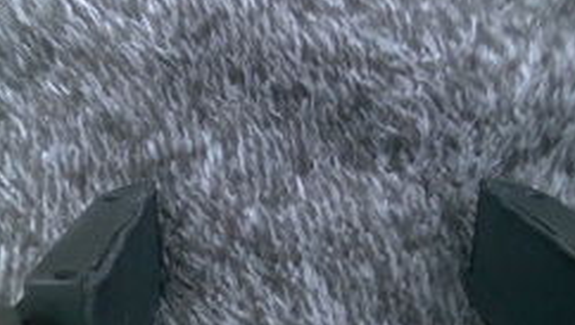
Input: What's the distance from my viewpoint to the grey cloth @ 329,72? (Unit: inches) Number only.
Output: 4.6
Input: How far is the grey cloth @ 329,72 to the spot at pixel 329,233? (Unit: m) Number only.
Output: 0.039
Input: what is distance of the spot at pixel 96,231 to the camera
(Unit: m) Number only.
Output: 0.075
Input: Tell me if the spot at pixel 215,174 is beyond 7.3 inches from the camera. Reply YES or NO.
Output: NO.
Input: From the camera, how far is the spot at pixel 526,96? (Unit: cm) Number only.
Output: 11.6
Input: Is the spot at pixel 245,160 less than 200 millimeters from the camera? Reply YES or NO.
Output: YES.
